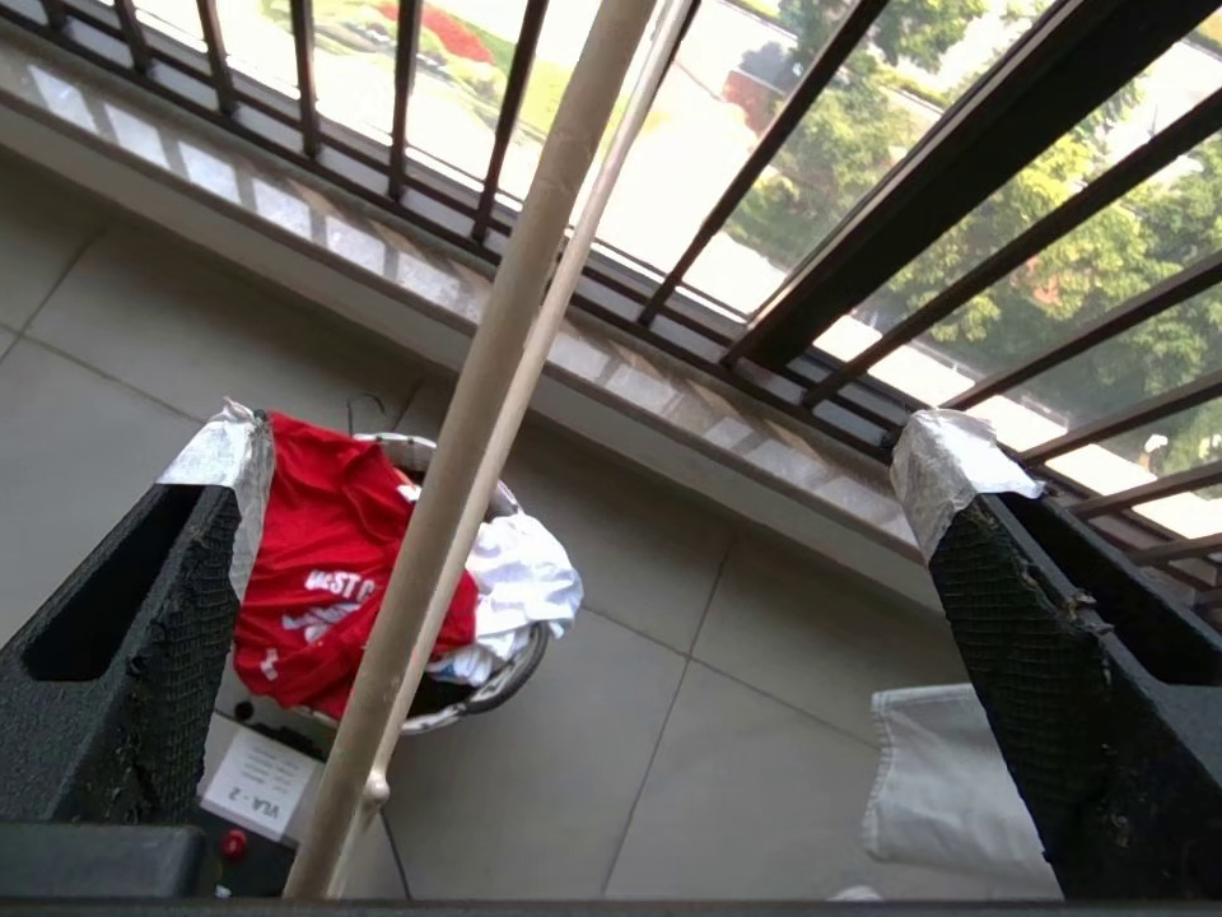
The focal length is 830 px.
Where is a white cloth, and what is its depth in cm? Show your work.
Location: (526, 581)
Endpoints: (487, 679), (544, 526)
Apparent span = sqrt((544 - 487)**2 + (679 - 526)**2) = 163 px
Actual span ~ 19.4 cm
Distance from the camera = focal length * actual span / apparent span = 830 * 19.4 / 163 = 98.8 cm
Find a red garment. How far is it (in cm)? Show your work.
Location: (340, 511)
Endpoints: (300, 705), (346, 436)
Apparent span = sqrt((346 - 300)**2 + (705 - 436)**2) = 273 px
Actual span ~ 31.5 cm
Distance from the camera = focal length * actual span / apparent span = 830 * 31.5 / 273 = 95.8 cm
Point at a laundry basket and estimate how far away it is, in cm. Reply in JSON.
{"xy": [407, 450], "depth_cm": 105.2}
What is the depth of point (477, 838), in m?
1.26
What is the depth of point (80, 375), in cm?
134.6
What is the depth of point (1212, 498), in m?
1.08
